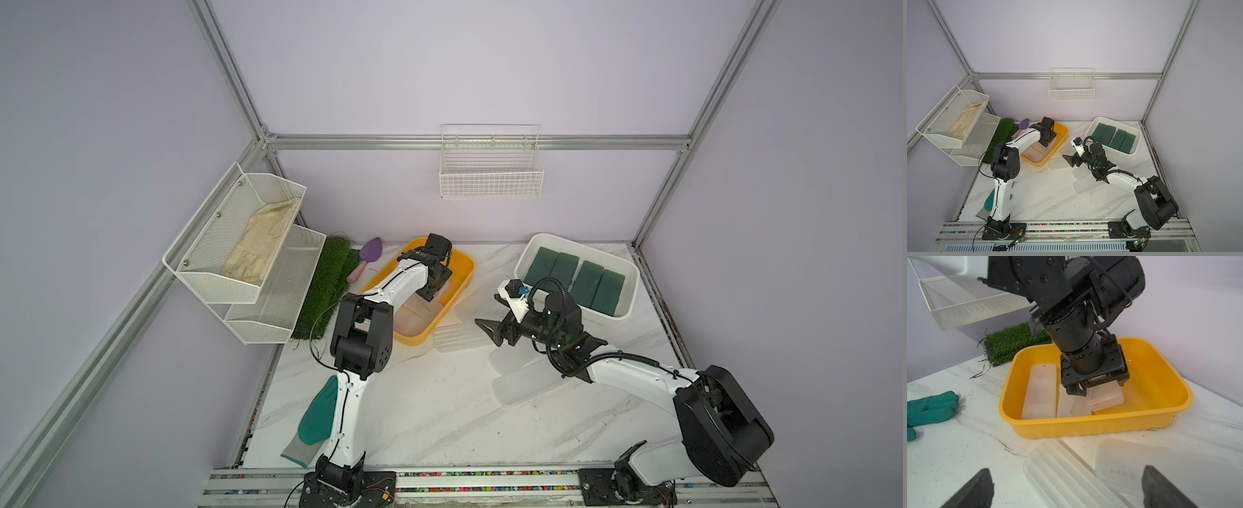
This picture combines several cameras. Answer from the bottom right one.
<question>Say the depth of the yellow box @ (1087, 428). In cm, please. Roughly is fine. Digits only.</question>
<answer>32</answer>
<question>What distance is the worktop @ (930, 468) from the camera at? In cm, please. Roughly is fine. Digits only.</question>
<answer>29</answer>
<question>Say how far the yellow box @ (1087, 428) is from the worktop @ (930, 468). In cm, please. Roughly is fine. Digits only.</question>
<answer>29</answer>
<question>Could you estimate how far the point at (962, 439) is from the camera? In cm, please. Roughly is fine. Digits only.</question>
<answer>34</answer>
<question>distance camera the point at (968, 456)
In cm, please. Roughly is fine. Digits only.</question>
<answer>31</answer>
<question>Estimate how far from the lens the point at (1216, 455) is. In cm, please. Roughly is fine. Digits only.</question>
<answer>31</answer>
